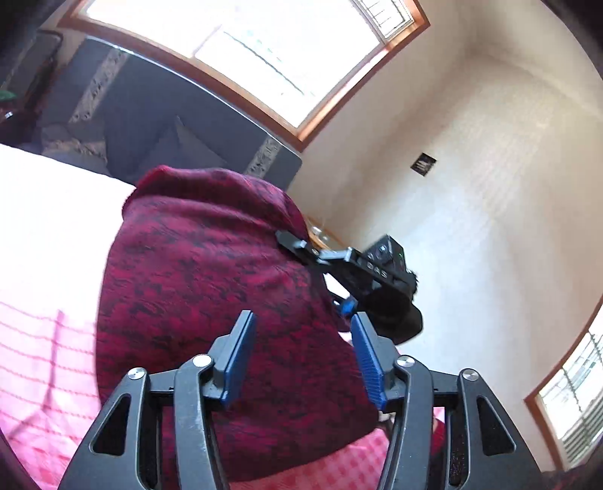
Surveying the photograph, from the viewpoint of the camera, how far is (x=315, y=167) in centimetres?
167.9

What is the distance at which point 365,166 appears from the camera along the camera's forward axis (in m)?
1.877

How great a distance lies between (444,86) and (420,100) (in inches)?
14.23

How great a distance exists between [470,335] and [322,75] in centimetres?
213.4

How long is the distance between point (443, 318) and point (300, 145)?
1.546 metres

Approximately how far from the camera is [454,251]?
136.7 cm

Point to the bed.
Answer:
(49, 211)

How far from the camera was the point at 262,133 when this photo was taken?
3.735 feet

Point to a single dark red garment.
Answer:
[211,287]

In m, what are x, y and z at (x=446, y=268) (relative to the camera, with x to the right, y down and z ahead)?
(0.993, 0.090, 1.384)

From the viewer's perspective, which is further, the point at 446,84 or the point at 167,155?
the point at 446,84

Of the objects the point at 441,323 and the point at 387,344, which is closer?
the point at 387,344

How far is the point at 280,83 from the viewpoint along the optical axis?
1313 millimetres

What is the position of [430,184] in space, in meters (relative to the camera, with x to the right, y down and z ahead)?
(0.996, -0.546, 1.559)

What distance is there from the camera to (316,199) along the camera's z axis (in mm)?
1883

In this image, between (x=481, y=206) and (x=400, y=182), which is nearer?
(x=481, y=206)

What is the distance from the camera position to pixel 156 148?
2.661 feet

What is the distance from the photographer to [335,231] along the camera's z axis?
1982 mm

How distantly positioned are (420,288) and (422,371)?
1632 mm
